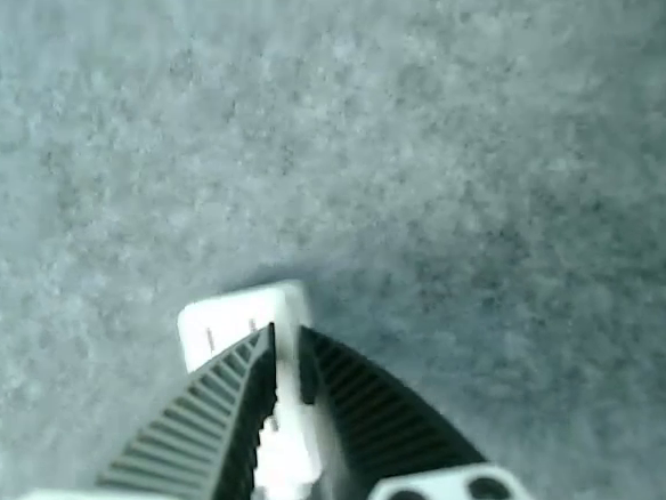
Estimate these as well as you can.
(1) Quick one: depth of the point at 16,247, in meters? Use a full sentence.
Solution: Relative to the camera, the point at 16,247 sits at a depth of 0.165 meters.
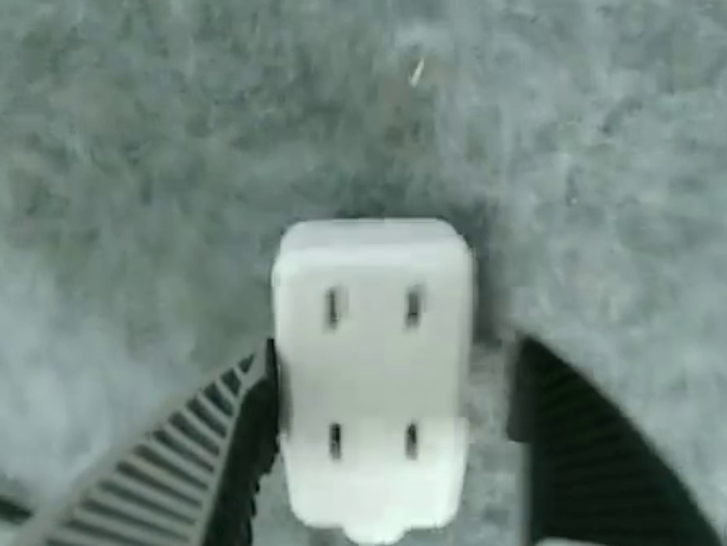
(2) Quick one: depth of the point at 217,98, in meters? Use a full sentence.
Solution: Relative to the camera, the point at 217,98 sits at a depth of 0.126 meters.
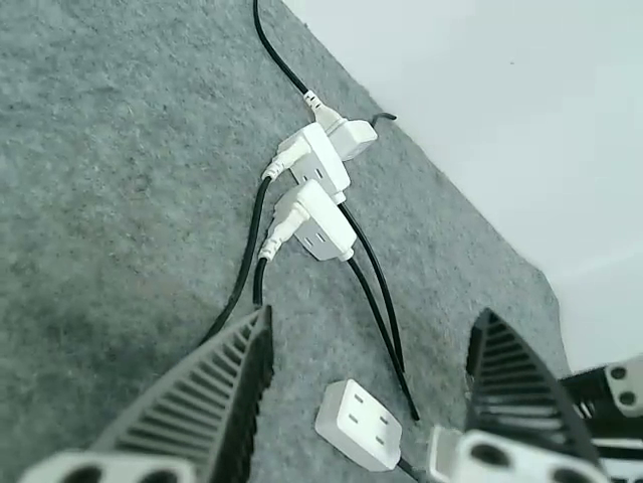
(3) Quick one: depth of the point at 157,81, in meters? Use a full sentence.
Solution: Relative to the camera, the point at 157,81 sits at a depth of 0.253 meters.
